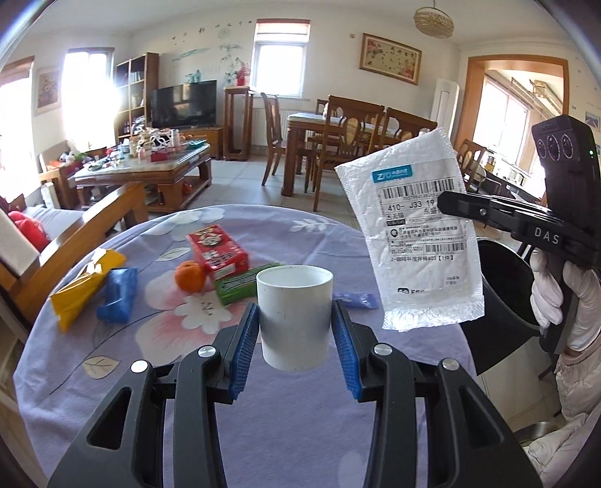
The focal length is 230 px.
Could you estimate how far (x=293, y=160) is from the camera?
2.071 m

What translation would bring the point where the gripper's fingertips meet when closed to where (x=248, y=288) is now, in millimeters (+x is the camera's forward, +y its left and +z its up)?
(116, 49, -5)

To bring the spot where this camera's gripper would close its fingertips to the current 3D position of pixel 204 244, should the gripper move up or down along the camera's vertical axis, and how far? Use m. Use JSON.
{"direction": "up", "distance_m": 0.043}

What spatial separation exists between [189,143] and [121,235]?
6.573 ft

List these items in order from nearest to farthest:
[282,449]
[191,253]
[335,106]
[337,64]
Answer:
[282,449] → [191,253] → [335,106] → [337,64]

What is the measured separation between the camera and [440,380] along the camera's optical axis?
57 mm

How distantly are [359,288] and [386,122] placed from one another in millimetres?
1716

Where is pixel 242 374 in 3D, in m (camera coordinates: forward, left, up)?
(0.076, 0.019, -0.045)

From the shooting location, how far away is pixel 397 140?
5.303 feet

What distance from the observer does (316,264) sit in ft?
1.019

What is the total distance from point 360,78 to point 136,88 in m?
3.780

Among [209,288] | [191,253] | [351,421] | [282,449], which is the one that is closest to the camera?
[282,449]

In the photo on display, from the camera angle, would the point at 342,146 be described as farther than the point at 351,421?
Yes

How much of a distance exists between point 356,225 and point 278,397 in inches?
74.10

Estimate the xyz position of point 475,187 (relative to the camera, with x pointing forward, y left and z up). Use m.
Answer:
(2.272, -2.369, 0.839)

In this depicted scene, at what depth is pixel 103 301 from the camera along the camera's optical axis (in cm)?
21.2

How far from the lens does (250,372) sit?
18.4 centimetres

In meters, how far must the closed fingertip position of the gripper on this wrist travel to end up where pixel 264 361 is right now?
0.095

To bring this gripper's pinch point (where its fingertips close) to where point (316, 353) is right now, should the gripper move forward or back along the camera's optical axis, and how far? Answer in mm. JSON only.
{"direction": "back", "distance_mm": 20}

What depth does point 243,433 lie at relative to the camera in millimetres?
137

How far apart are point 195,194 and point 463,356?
2.384 metres

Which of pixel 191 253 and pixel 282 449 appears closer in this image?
pixel 282 449

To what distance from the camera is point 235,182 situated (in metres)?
2.458

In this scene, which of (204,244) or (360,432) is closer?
(360,432)

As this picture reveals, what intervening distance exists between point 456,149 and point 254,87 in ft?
11.145

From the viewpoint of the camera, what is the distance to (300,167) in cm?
269.4

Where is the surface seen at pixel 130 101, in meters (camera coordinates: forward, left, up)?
(2.662, 2.895, 2.638)
